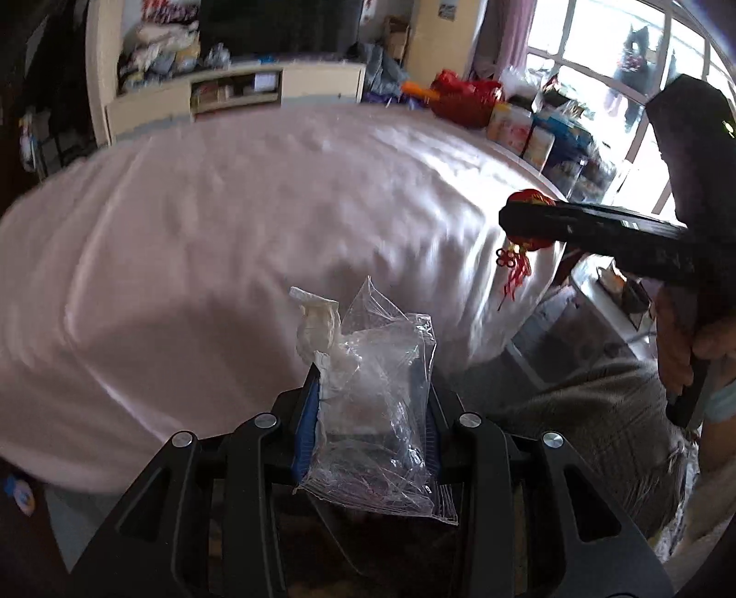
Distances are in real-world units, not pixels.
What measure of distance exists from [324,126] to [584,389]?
514 mm

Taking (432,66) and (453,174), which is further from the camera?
(432,66)

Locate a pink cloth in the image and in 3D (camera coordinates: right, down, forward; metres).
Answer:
[207,221], at (-0.130, -0.060, 0.197)

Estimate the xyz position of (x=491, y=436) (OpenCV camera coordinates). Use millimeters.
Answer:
(34, 38, 65)

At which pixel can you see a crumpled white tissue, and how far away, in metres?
(319, 329), 0.125 metres

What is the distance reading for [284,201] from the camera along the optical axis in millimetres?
227

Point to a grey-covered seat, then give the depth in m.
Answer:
[598, 413], 0.186 m

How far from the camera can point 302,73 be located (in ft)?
3.719

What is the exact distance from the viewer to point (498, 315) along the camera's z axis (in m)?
0.381

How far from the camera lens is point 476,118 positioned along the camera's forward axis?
518mm

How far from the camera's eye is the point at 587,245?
103mm

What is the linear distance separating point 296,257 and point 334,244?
29 mm

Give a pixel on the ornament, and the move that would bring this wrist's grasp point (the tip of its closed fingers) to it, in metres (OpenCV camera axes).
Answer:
[528,198], offset (0.082, -0.085, -0.008)

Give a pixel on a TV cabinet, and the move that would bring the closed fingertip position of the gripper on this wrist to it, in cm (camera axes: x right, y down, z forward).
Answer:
(235, 87), offset (-74.0, -119.3, 99.2)

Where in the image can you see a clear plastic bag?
(387, 405)

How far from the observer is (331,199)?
0.237 meters

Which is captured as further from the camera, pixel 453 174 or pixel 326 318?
pixel 453 174

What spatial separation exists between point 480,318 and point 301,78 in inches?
59.85

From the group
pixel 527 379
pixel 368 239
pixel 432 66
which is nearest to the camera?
pixel 368 239

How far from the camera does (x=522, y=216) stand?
0.409 feet

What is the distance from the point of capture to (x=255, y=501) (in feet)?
0.147

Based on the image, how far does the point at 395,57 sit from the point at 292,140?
1.719 metres

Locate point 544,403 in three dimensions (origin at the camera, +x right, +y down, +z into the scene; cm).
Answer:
(20.3, 12.4, 26.4)
